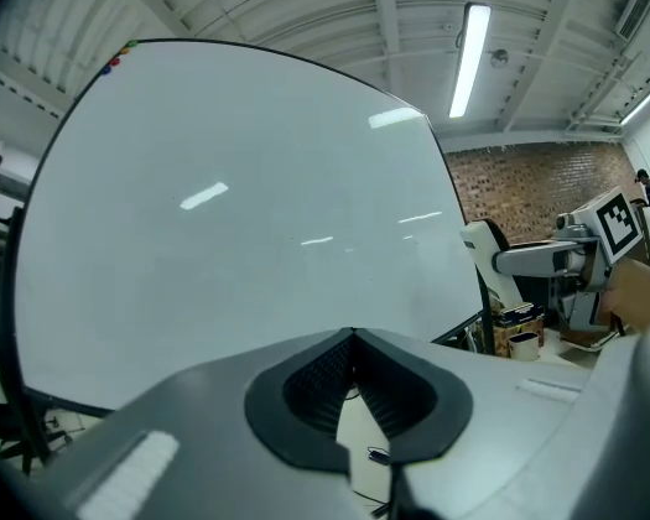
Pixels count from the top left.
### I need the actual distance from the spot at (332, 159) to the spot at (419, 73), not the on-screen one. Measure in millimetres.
Estimated: 2225 mm.

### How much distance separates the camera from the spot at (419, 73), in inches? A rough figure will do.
Around 51 in.

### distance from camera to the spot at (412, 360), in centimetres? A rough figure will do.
About 7 cm.

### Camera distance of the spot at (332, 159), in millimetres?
It's 386 mm away.

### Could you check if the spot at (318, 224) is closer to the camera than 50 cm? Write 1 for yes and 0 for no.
1

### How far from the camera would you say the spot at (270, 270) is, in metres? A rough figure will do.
Somewhere near 0.30 m.

